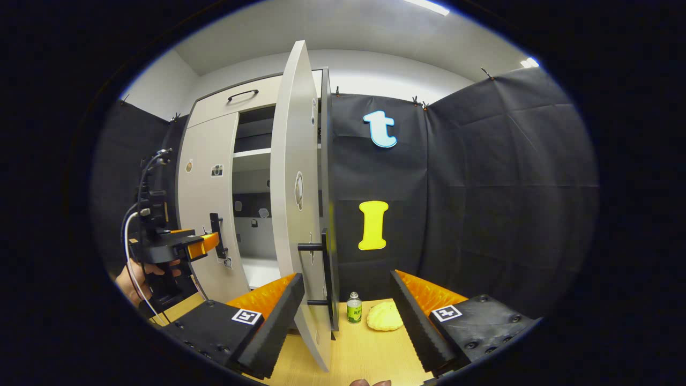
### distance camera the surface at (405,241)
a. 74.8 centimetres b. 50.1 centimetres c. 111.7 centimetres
a

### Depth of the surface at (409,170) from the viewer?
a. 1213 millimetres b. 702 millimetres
b

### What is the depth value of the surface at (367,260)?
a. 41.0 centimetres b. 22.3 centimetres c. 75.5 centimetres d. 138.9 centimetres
c

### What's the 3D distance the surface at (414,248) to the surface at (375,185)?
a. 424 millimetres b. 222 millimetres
a

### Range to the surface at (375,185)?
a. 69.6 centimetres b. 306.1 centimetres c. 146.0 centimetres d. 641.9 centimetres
a

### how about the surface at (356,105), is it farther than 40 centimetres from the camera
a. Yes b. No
a

